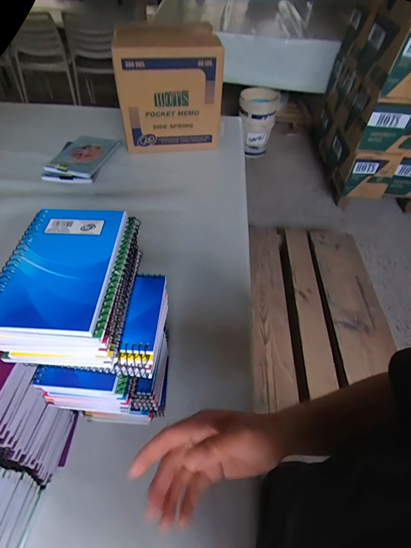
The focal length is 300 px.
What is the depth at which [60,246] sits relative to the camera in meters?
0.264

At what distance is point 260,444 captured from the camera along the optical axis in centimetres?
26.0

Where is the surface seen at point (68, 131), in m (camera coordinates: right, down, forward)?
(-0.493, -0.512, 1.089)

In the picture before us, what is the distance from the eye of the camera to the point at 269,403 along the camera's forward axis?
3.637ft

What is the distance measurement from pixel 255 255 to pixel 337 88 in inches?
66.98

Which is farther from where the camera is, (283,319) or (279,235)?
(279,235)

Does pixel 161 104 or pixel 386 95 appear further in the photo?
pixel 386 95

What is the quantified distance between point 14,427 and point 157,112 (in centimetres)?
88.4

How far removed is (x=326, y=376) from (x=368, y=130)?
139.7 centimetres

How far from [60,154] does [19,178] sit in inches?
5.86

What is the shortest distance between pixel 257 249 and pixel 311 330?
48.5cm

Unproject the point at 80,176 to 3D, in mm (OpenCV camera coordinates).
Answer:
(-368, -287, 895)

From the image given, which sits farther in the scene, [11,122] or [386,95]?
[386,95]

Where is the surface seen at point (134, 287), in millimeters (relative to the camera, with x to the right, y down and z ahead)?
(-72, 13, 307)

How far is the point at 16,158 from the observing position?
1016 millimetres

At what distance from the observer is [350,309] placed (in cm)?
139.7

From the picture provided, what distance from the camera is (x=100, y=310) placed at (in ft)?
0.753

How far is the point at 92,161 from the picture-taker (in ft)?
3.085

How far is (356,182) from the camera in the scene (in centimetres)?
196.7

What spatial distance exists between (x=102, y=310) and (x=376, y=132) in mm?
1971

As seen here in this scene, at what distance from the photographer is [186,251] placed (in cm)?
74.0

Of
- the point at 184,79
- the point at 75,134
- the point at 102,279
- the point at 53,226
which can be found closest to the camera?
the point at 102,279

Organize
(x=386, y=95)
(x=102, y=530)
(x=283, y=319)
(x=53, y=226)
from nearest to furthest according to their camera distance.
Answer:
(x=53, y=226)
(x=102, y=530)
(x=283, y=319)
(x=386, y=95)
